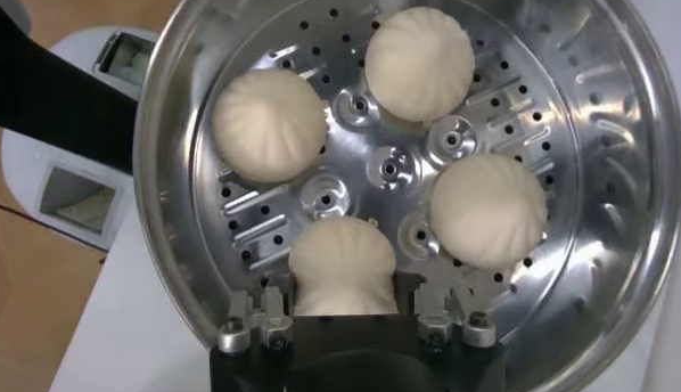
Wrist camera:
Tell me the distance from the camera to pixel (469, 316). Give it in mm.
154

Which has more distance from the camera: pixel (573, 351) or pixel (280, 367)?
pixel (573, 351)

Along the viewing direction, how far away is pixel (437, 197), in mm?
245

depth of pixel (200, 220)
Give it in mm.
251

Is it more than 100 millimeters from the camera to pixel (391, 336)? Reply YES or NO.
YES

